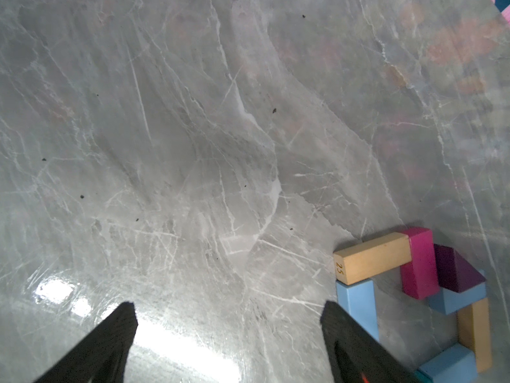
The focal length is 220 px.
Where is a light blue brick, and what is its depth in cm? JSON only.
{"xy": [447, 300], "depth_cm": 22.2}
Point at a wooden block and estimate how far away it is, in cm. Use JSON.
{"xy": [360, 261], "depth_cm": 19.8}
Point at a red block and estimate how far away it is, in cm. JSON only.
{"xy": [419, 272], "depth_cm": 21.3}
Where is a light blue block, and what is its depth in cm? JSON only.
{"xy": [451, 367], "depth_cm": 22.6}
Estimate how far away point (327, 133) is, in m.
0.203
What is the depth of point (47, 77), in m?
0.150
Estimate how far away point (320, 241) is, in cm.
20.3
